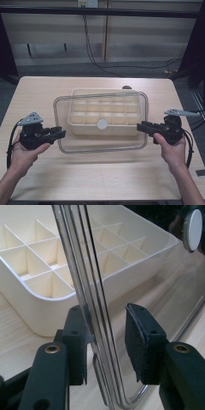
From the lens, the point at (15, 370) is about 19.0 cm away.
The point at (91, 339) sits 8.6 cm from the camera.
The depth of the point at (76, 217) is 6.3 cm.
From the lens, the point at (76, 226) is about 6.4 cm away.
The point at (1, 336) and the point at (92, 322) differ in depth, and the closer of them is the point at (92, 322).
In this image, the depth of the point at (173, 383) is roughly 6.8 cm.
